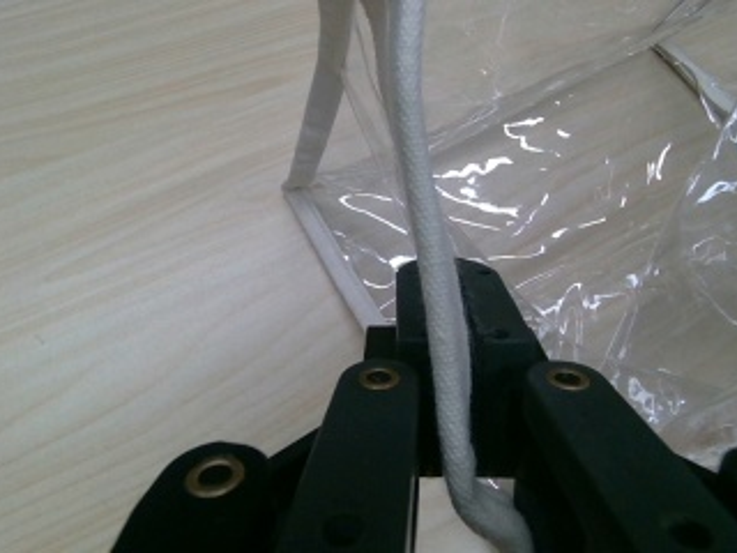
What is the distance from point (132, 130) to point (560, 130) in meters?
0.229

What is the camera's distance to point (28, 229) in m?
0.246

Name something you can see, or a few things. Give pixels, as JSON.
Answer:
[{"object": "white cord", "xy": [429, 231]}]

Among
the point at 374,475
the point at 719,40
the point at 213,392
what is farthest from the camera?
the point at 719,40

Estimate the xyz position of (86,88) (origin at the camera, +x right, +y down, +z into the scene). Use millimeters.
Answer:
(-150, -100, 275)

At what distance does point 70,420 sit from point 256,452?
190mm

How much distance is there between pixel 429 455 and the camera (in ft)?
0.266

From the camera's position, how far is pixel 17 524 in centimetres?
20.3

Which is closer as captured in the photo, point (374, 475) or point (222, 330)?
point (374, 475)

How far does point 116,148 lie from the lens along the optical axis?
0.861 ft

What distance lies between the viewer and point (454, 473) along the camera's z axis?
7.7cm

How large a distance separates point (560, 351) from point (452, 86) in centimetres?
15.8

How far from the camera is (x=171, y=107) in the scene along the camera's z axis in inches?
10.72

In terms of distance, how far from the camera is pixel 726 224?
256 mm

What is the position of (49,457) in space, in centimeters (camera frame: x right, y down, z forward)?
(-12.9, 7.4, 21.1)

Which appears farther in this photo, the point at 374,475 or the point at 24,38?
the point at 24,38

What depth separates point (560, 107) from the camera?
0.277 metres

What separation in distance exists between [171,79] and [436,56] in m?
0.148
